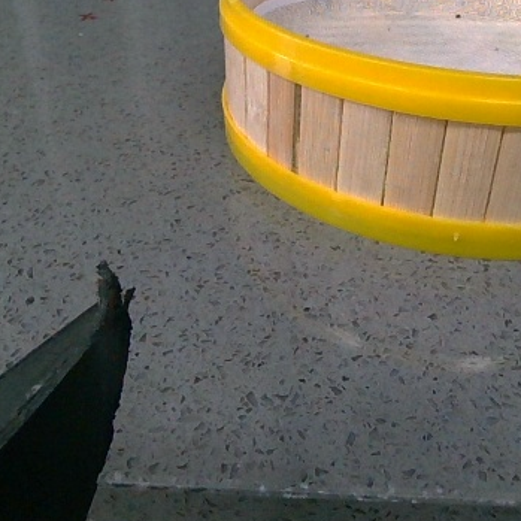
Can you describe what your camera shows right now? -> A round container with wooden slat sides and yellow bands sits on a speckled grey surface, with a dark gripper finger at the lower left.
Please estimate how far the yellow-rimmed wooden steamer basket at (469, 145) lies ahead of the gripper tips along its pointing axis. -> about 9.4cm
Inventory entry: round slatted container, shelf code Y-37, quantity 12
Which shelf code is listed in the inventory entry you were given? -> The shelf code listed is Y-37.
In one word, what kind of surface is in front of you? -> Countertop
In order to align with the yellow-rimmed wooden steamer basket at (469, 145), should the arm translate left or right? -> right
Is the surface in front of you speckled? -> Yes, it is speckled.
